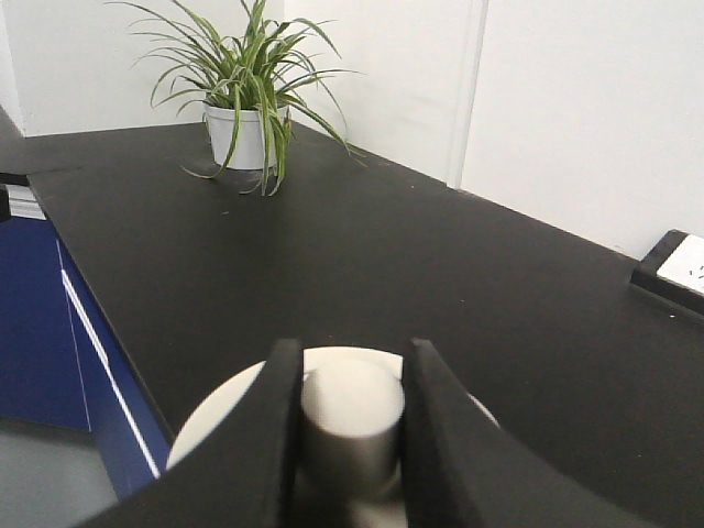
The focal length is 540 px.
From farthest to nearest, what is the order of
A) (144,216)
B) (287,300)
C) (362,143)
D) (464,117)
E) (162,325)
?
(362,143), (464,117), (144,216), (287,300), (162,325)

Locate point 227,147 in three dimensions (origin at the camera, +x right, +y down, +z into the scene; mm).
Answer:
(-263, -209, 1140)

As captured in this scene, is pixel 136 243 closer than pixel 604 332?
No

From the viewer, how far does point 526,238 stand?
909 mm

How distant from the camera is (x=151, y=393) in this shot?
1.718 ft

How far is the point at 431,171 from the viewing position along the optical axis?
1190mm

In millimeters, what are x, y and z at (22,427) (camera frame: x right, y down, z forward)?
(-881, 485, 1450)

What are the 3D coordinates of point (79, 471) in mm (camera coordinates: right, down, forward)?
(-665, 551, 1327)

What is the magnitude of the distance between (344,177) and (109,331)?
63.0 cm

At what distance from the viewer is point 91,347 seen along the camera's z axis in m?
1.04

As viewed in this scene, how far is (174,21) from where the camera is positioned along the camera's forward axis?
54.25 inches

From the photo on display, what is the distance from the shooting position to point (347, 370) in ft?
0.37

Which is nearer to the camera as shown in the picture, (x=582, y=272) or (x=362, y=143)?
(x=582, y=272)

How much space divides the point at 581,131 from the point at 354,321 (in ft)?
1.72

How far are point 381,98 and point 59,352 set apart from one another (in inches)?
38.46

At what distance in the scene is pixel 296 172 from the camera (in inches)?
45.70

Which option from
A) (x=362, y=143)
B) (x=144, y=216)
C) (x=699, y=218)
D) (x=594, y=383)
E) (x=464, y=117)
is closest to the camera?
(x=594, y=383)

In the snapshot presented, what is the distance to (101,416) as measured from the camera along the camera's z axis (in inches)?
44.36

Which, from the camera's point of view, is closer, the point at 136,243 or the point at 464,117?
the point at 136,243

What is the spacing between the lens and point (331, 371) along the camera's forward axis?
0.11 meters

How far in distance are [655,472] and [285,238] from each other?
22.56 inches

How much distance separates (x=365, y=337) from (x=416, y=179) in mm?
608

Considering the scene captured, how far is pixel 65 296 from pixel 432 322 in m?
0.93
